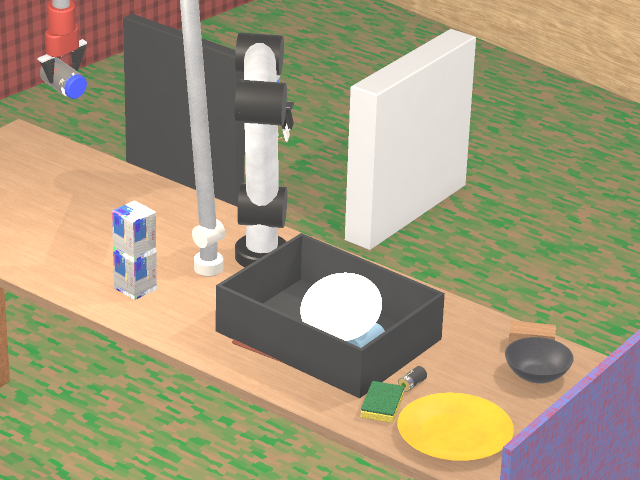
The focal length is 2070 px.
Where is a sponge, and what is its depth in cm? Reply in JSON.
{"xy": [382, 401], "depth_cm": 433.1}
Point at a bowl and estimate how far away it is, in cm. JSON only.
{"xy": [538, 359], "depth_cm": 451.1}
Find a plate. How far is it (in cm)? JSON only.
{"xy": [342, 305], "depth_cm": 450.1}
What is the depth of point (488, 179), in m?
6.85
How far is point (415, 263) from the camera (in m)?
6.37
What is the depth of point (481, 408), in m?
4.34
